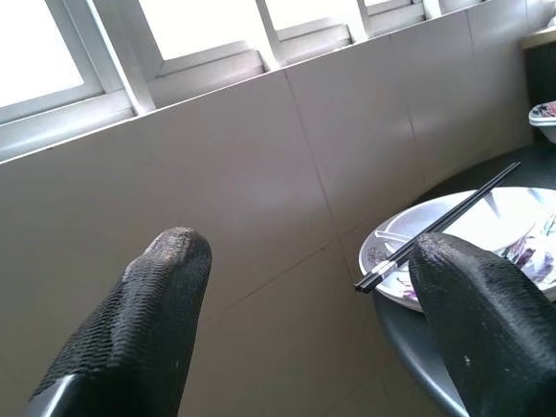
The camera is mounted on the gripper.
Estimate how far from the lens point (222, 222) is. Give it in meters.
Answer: 0.461 m
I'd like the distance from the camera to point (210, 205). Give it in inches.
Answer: 17.7 in
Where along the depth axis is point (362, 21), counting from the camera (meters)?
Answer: 0.604 m
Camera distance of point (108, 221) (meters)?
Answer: 0.396 m
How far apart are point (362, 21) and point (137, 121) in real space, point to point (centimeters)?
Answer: 40.2 cm
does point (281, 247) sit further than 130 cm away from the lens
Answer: no
